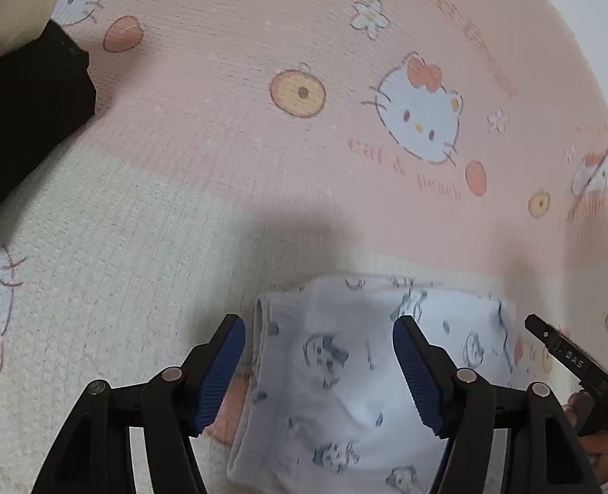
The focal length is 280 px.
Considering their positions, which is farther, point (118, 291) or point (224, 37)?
point (224, 37)

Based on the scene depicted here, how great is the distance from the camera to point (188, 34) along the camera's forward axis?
247 mm

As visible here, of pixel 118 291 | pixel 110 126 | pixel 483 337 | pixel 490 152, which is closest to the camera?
pixel 118 291

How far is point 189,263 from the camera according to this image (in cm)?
18.1

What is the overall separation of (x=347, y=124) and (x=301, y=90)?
70 millimetres

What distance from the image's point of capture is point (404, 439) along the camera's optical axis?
17.3cm

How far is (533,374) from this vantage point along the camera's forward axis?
11.01 inches

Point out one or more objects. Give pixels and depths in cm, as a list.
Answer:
- woven mat [231,189]: 22.3 cm

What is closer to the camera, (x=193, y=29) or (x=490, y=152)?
(x=193, y=29)

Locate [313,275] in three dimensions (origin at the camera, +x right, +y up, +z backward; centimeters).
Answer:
(0.8, -2.2, -21.8)

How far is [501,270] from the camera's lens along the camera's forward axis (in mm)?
358

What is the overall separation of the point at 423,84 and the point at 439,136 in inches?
3.61

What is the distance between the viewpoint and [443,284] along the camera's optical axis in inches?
10.95

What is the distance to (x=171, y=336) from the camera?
0.153 meters

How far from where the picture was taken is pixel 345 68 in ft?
0.953

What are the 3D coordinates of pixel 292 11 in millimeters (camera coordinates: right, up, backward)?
(-19, 283, -244)

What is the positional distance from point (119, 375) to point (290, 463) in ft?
0.394

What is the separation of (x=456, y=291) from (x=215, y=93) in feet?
1.105
